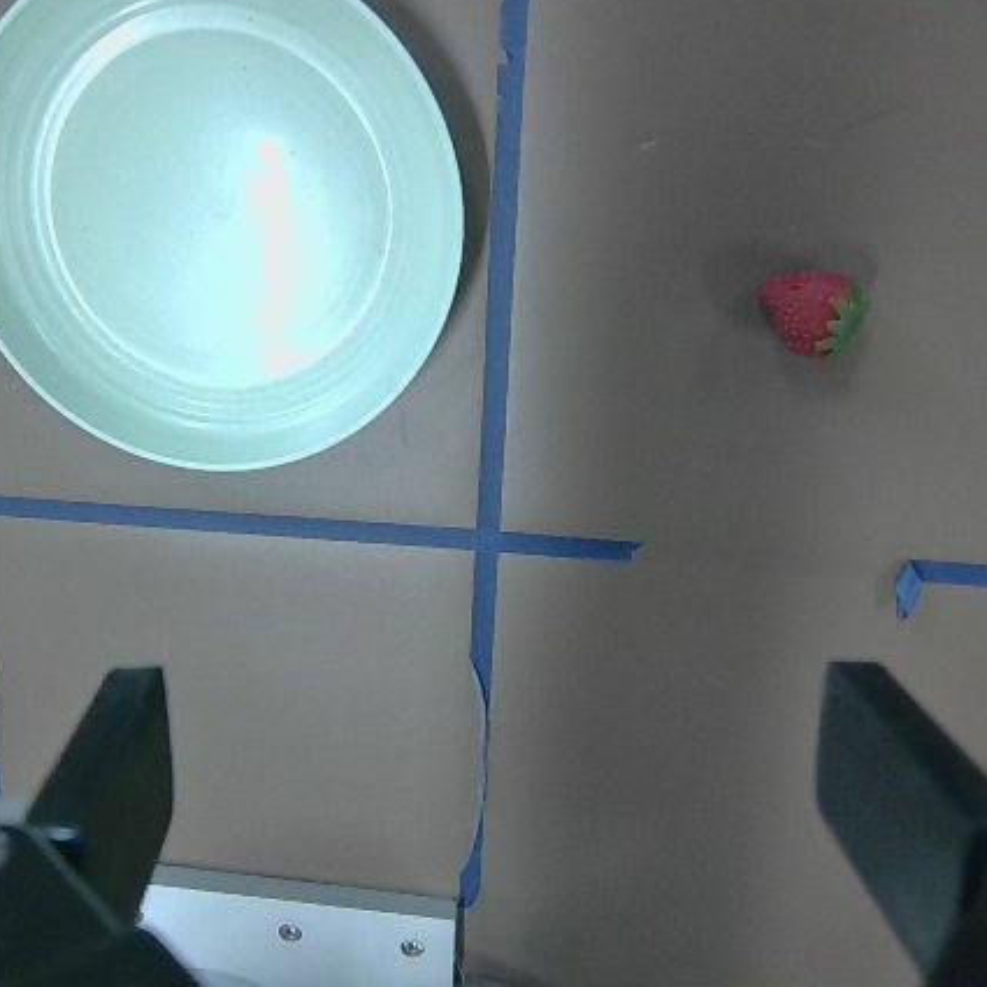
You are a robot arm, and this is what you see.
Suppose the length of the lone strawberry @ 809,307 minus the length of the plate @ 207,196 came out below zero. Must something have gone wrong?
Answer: no
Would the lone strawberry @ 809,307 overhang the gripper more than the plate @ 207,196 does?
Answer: no
